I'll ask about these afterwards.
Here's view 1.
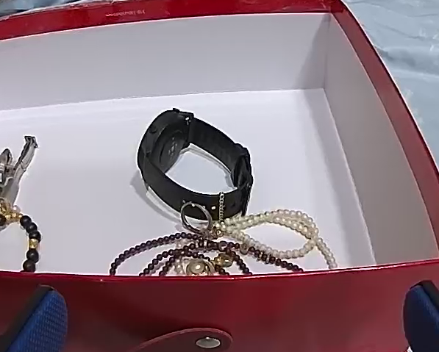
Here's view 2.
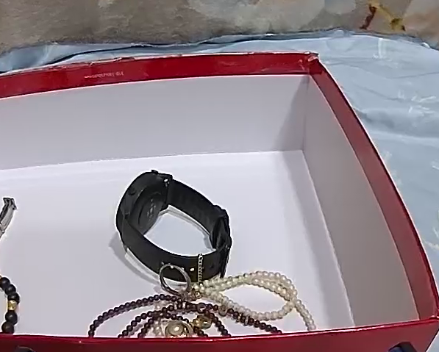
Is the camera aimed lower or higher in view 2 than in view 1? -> higher
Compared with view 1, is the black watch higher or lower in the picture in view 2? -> lower
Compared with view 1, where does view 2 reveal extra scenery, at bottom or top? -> top
